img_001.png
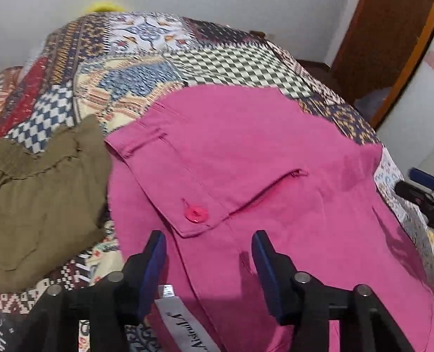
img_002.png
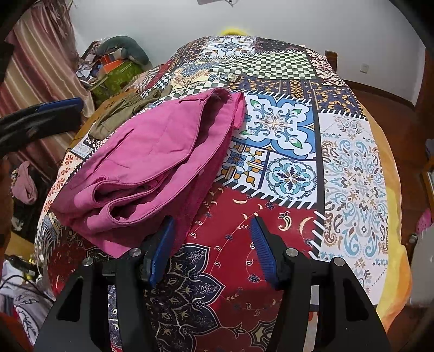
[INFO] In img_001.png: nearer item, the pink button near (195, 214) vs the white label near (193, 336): The white label.
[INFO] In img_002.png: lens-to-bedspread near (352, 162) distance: 157mm.
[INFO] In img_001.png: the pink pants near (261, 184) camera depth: 183mm.
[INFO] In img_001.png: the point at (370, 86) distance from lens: 1489mm.
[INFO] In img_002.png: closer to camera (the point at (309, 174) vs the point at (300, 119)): The point at (309, 174).
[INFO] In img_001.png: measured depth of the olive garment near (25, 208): 156mm.
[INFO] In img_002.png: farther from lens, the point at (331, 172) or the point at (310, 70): The point at (310, 70).
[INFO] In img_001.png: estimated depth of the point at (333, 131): 296mm.
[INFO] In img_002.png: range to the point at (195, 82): 368mm.
